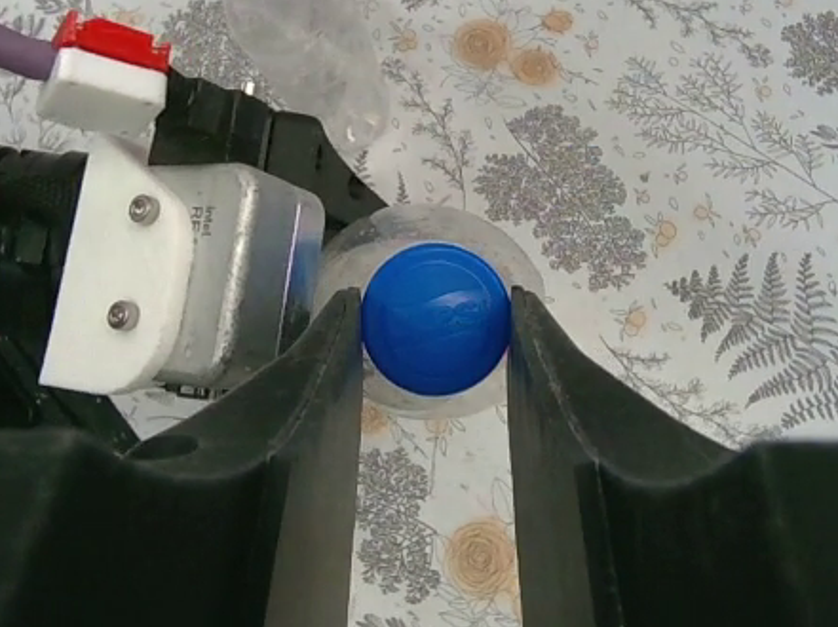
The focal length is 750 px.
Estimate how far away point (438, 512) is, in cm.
42.5
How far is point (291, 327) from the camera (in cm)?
14.6
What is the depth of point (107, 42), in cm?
12.9
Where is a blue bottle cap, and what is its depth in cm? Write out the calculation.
Position in the image: (436, 301)
Edge pixels: (436, 244), (436, 396)
Size in pixels = 396 - 244 = 152 px
Actual size ≈ 2.9 cm
Depth = focal length × actual size / size in pixels = 750 × 2.9 / 152 = 14.3 cm
